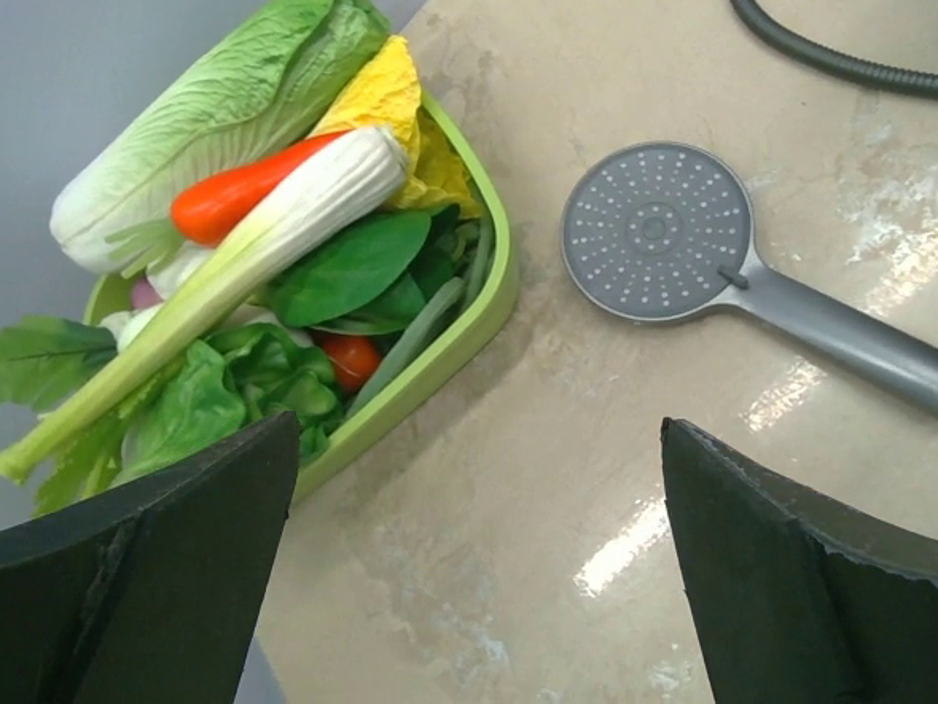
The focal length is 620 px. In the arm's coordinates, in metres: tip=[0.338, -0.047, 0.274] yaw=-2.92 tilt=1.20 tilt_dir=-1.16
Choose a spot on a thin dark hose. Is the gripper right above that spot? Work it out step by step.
Thin dark hose: pixel (848, 67)
Where the gripper would land: (682, 489)
Gap right in the picture: about 0.127 m
Gap up in the picture: about 0.250 m
Picture right, in the arm's axes = (cos(yaw), sin(yaw)) = (cos(-2.92), sin(-2.92)) = (-0.976, -0.220)
Picture up, in the arm's axes = (-sin(yaw), cos(yaw)) = (0.220, -0.976)
Move = gap right * picture right + gap up * picture up = 0.127 * (-0.976, -0.220) + 0.250 * (0.220, -0.976) = (-0.069, -0.272) m
Goal = tip + move = (0.338, -0.047) + (-0.069, -0.272) = (0.269, -0.319) m
Length of the move = sqrt((-0.069)^2 + (-0.272)^2) = 0.281 m
Lined up (within 0.02 m)? 0.281 >= 0.02, so no
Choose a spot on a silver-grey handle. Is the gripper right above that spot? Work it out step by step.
Silver-grey handle: pixel (873, 349)
Where the gripper would land: (682, 489)
Gap right in the picture: about 0.110 m
Gap up in the picture: about 0.065 m
Picture right, in the arm's axes = (cos(yaw), sin(yaw)) = (cos(-2.92), sin(-2.92)) = (-0.976, -0.220)
Picture up, in the arm's axes = (-sin(yaw), cos(yaw)) = (0.220, -0.976)
Move = gap right * picture right + gap up * picture up = 0.110 * (-0.976, -0.220) + 0.065 * (0.220, -0.976) = (-0.093, -0.088) m
Goal = tip + move = (0.338, -0.047) + (-0.093, -0.088) = (0.245, -0.135) m
Length of the move = sqrt((-0.093)^2 + (-0.088)^2) = 0.128 m
Lined up (within 0.02 m)? 0.128 >= 0.02, so no
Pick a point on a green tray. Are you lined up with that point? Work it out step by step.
Green tray: pixel (488, 314)
Where the gripper would land: (682, 489)
Gap right in the picture: about -0.097 m
Gap up in the picture: about 0.104 m
Picture right, in the arm's axes = (cos(yaw), sin(yaw)) = (cos(-2.92), sin(-2.92)) = (-0.976, -0.220)
Picture up, in the arm's axes = (-sin(yaw), cos(yaw)) = (0.220, -0.976)
Move = gap right * picture right + gap up * picture up = -0.097 * (-0.976, -0.220) + 0.104 * (0.220, -0.976) = (0.118, -0.080) m
Goal = tip + move = (0.338, -0.047) + (0.118, -0.080) = (0.456, -0.127) m
Length of the move = sqrt(0.118^2 + (-0.080)^2) = 0.143 m
Lined up (within 0.02 m)? 0.143 >= 0.02, so no
